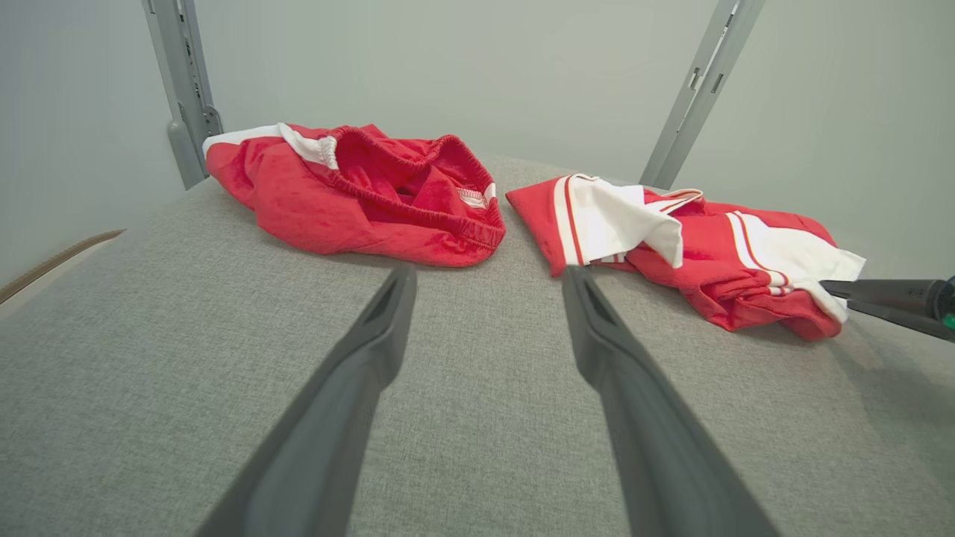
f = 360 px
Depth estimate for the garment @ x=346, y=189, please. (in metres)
around 0.266 m
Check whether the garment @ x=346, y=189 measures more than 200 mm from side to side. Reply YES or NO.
NO
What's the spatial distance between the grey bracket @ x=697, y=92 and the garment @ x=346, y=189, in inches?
around 28.7 in
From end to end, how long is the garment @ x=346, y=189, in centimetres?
around 23.0 cm
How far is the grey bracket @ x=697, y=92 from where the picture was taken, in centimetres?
around 69.3 cm
